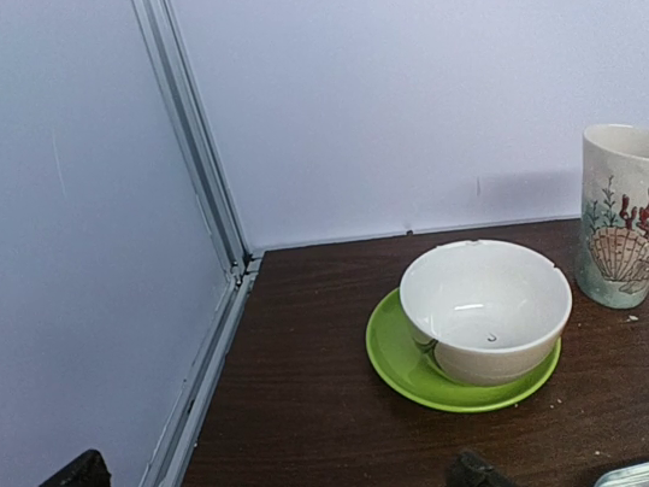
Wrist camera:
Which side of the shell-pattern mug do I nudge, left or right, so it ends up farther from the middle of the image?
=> Left.
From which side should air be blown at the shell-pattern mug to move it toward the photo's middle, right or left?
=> Right.
